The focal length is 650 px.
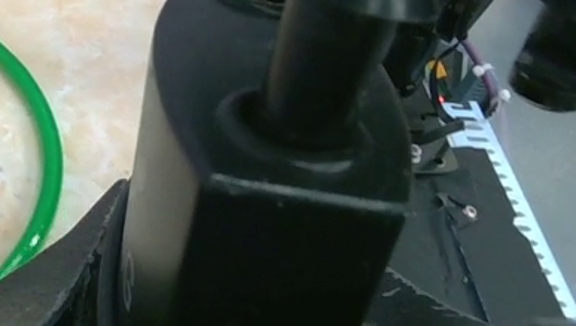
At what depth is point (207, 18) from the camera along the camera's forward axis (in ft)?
0.282

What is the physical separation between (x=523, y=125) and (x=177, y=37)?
0.480 metres

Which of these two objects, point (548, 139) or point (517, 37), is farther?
point (517, 37)

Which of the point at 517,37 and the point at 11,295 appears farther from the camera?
the point at 517,37

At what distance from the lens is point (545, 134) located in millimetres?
522

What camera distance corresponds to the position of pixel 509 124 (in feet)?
1.698

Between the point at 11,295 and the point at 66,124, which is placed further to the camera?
the point at 66,124

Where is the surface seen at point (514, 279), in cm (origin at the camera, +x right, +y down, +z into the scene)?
(13.7, 7.0, 42.2)

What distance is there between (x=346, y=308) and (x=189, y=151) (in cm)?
2.7

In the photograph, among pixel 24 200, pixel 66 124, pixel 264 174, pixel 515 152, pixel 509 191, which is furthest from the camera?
pixel 515 152

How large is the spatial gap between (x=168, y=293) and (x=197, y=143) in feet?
0.062

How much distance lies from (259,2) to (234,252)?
37 mm

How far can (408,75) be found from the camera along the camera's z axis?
0.467 metres

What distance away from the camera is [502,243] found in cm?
43.8

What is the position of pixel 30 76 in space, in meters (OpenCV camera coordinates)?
(-0.170, -0.056, 0.403)

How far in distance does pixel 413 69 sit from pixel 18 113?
271 mm

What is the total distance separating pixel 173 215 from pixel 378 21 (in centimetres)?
3.1

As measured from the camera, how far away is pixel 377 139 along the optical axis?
78 mm

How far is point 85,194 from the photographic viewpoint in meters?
0.373

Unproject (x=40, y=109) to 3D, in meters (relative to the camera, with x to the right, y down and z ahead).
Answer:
(-0.156, -0.034, 0.390)

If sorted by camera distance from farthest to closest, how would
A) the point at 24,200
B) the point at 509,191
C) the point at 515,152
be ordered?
the point at 515,152
the point at 509,191
the point at 24,200

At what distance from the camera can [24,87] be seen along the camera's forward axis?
39.7 centimetres

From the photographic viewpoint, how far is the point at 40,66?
0.421m
